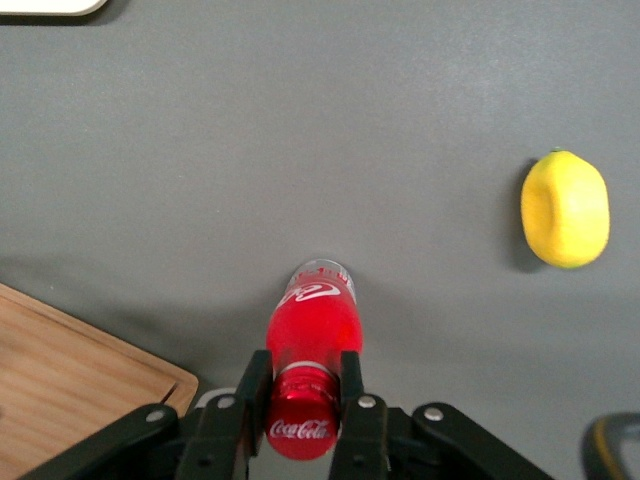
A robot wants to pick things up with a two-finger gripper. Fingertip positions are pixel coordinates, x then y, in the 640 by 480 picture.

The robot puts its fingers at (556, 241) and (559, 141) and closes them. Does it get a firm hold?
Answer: No

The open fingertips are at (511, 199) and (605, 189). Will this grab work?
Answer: Yes

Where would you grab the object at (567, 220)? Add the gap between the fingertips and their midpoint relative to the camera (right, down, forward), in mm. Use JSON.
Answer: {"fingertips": [[502, 213], [612, 205]], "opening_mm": 84, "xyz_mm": [176, -23, 289]}

